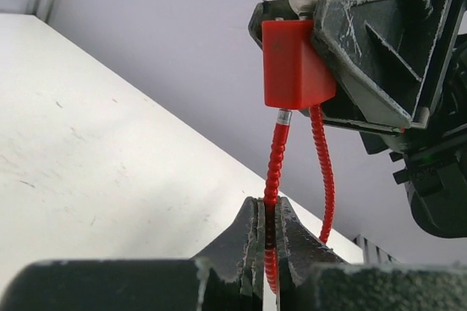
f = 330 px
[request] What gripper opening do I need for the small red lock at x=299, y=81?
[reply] 2 centimeters
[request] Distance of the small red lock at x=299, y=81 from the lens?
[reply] 12 centimeters
